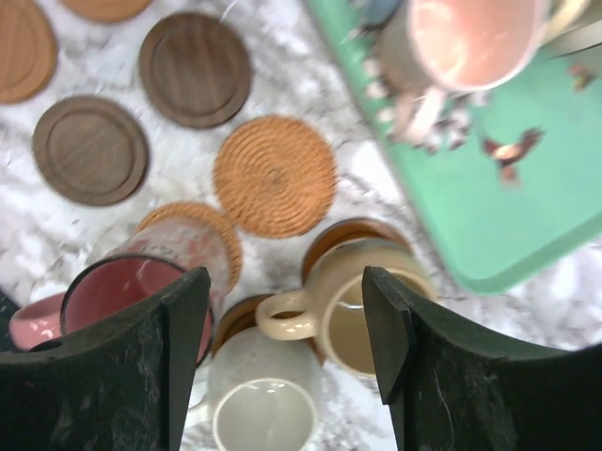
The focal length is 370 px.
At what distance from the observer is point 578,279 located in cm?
38.2

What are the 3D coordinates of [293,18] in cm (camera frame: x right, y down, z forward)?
(-0.7, -17.2, 30.2)

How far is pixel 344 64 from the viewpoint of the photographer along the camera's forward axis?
30.6 cm

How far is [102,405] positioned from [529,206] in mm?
388

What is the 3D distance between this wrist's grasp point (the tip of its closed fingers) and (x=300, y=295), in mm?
162

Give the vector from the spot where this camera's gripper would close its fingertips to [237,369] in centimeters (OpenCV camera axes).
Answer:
(-4.2, 8.8, 12.6)

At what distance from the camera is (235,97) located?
304 millimetres

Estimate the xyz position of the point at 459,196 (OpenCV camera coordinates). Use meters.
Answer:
(0.147, -0.028, 0.345)

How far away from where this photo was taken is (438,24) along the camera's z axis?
307 mm

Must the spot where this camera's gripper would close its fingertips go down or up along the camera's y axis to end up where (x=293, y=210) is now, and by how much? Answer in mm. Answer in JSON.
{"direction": "up", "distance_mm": 33}

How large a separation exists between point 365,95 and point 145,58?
18.1 cm

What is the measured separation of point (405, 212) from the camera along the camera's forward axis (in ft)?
1.14

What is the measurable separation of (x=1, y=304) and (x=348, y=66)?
0.37 metres

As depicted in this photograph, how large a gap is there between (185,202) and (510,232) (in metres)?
0.31

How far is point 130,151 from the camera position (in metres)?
0.30

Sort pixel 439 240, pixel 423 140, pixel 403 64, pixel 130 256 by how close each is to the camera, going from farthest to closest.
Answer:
pixel 439 240, pixel 423 140, pixel 403 64, pixel 130 256

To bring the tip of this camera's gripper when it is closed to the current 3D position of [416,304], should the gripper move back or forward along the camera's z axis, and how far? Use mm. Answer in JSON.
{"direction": "back", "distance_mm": 51}

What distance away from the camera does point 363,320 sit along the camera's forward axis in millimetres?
337

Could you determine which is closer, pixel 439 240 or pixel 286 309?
pixel 286 309

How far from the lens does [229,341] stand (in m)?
0.32

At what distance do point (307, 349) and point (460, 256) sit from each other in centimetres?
17.5

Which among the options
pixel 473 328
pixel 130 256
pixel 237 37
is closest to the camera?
pixel 473 328

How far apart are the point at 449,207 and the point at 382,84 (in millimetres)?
128

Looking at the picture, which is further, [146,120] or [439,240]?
[439,240]

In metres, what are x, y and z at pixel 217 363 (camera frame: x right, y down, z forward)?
(-0.070, 0.112, 0.303)

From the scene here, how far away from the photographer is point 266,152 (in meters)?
0.32

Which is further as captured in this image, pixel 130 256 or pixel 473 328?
pixel 130 256
